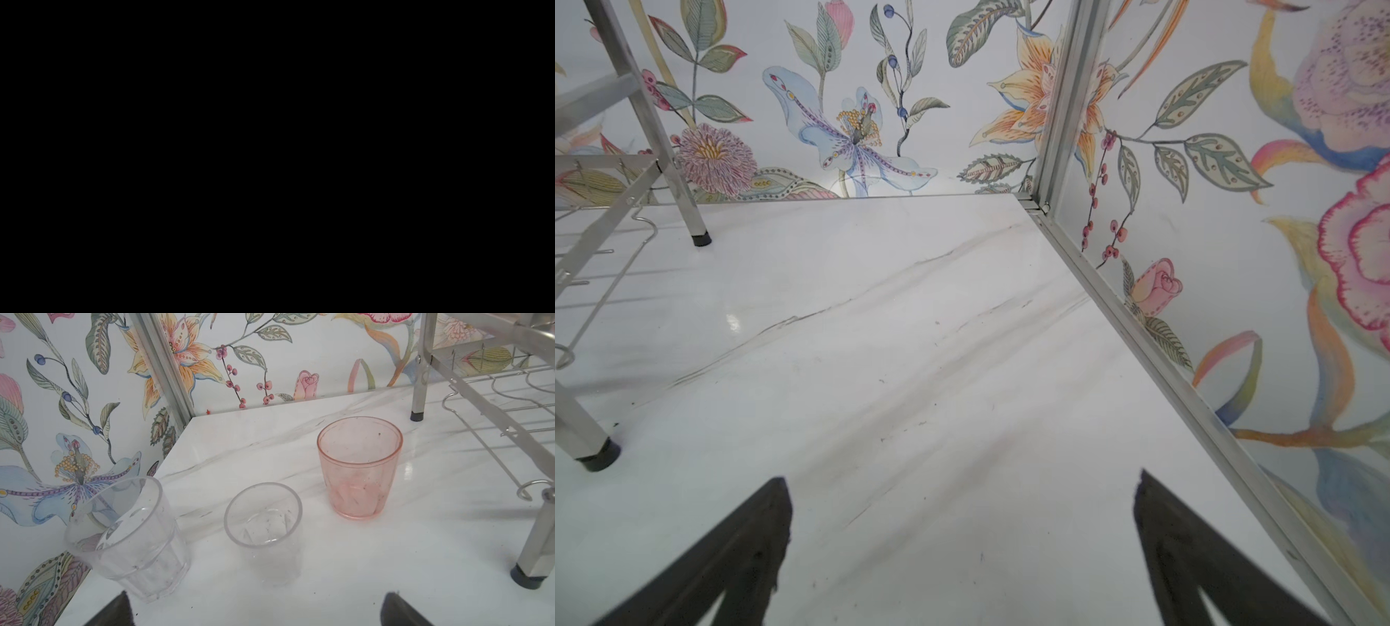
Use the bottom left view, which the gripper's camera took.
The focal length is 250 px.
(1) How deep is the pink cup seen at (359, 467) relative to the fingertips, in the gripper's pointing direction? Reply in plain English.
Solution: Roughly 12.7 cm.
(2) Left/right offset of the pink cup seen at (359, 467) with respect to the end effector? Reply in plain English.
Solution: Best guess: 8.8 cm to the right.
